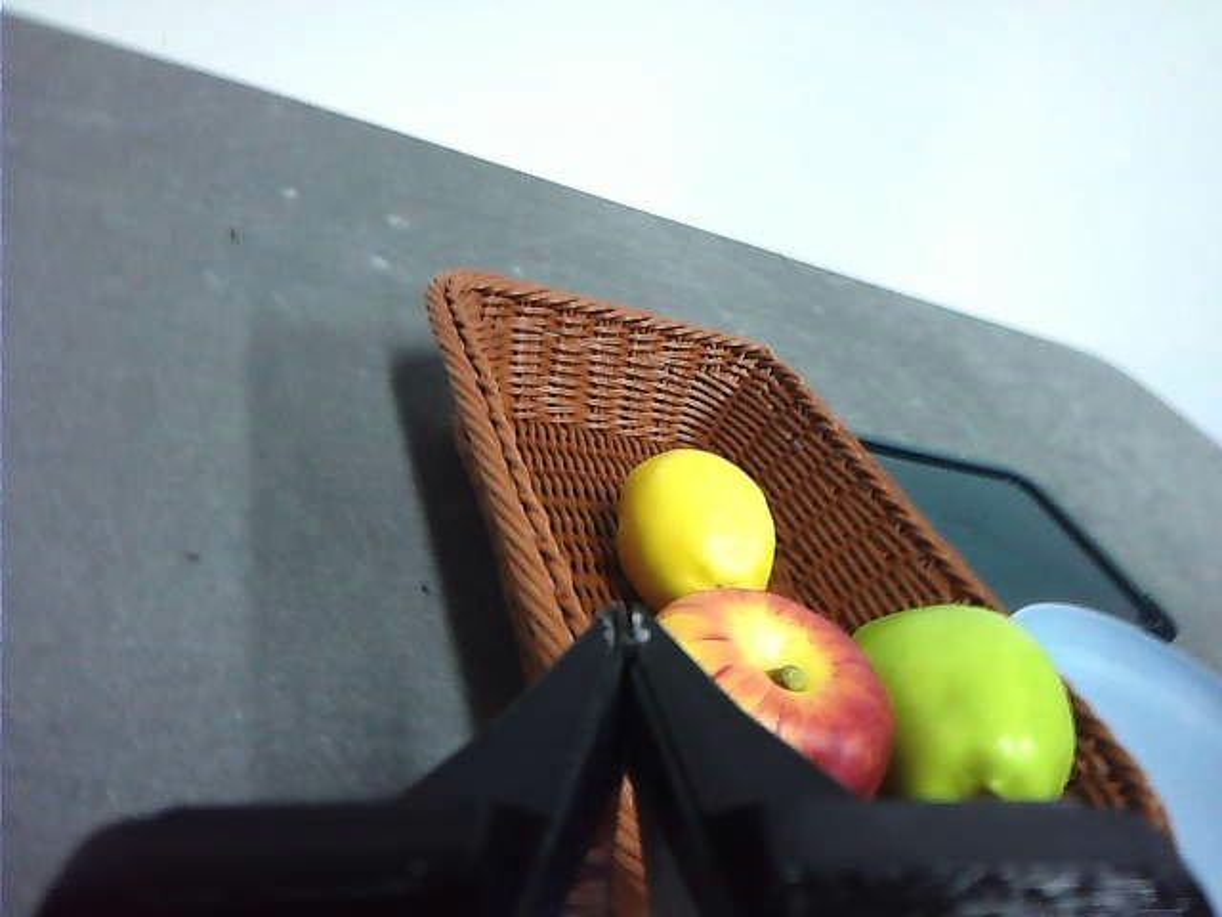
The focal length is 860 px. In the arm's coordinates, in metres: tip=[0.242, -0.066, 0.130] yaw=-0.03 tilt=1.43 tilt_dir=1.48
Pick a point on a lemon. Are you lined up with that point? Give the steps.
Lemon: pixel (697, 530)
Where the gripper would land if it went straight down: below the picture
Gap right in the picture ≈ 0.052 m
Gap up in the picture ≈ 0.140 m
Picture right, in the arm's axes = (cos(yaw), sin(yaw)) = (cos(-0.03), sin(-0.03)) = (1.000, -0.030)
Picture up, in the arm's axes = (-sin(yaw), cos(yaw)) = (0.030, 1.000)
Move = gap right * picture right + gap up * picture up = 0.052 * (1.000, -0.030) + 0.140 * (0.030, 1.000) = (0.056, 0.138) m
Target = tip + move = (0.242, -0.066) + (0.056, 0.138) = (0.298, 0.072) m
Distance to move = sqrt(0.056^2 + 0.138^2) = 0.149 m
Lined up (within 0.02 m)? 0.149 >= 0.02, so no
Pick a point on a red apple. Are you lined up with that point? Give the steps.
Red apple: pixel (774, 654)
Where the gripper would land if it went straight down: below the picture
Gap right in the picture ≈ 0.060 m
Gap up in the picture ≈ 0.068 m
Picture right, in the arm's axes = (cos(yaw), sin(yaw)) = (cos(-0.03), sin(-0.03)) = (1.000, -0.030)
Picture up, in the arm's axes = (-sin(yaw), cos(yaw)) = (0.030, 1.000)
Move = gap right * picture right + gap up * picture up = 0.060 * (1.000, -0.030) + 0.068 * (0.030, 1.000) = (0.062, 0.066) m
Target = tip + move = (0.242, -0.066) + (0.062, 0.066) = (0.304, 0.000) m
Distance to move = sqrt(0.062^2 + 0.066^2) = 0.091 m
Lined up (within 0.02 m)? 0.091 >= 0.02, so no
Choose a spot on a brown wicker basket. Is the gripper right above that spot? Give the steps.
Brown wicker basket: pixel (575, 386)
Where the gripper would land if it went straight down: below the picture
Gap right in the picture ≈ 0.011 m
Gap up in the picture ≈ 0.274 m
Picture right, in the arm's axes = (cos(yaw), sin(yaw)) = (cos(-0.03), sin(-0.03)) = (1.000, -0.030)
Picture up, in the arm's axes = (-sin(yaw), cos(yaw)) = (0.030, 1.000)
Move = gap right * picture right + gap up * picture up = 0.011 * (1.000, -0.030) + 0.274 * (0.030, 1.000) = (0.019, 0.274) m
Target = tip + move = (0.242, -0.066) + (0.019, 0.274) = (0.261, 0.208) m
Distance to move = sqrt(0.019^2 + 0.274^2) = 0.275 m
Lined up (within 0.02 m)? 0.275 >= 0.02, so no
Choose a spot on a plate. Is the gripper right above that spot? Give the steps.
Plate: pixel (1152, 692)
Where the gripper would land if it went straight down: below the picture
Gap right in the picture ≈ 0.341 m
Gap up in the picture ≈ 0.230 m
Picture right, in the arm's axes = (cos(yaw), sin(yaw)) = (cos(-0.03), sin(-0.03)) = (1.000, -0.030)
Picture up, in the arm's axes = (-sin(yaw), cos(yaw)) = (0.030, 1.000)
Move = gap right * picture right + gap up * picture up = 0.341 * (1.000, -0.030) + 0.230 * (0.030, 1.000) = (0.348, 0.220) m
Target = tip + move = (0.242, -0.066) + (0.348, 0.220) = (0.590, 0.154) m
Distance to move = sqrt(0.348^2 + 0.220^2) = 0.412 m
Lined up (within 0.02 m)? 0.412 >= 0.02, so no
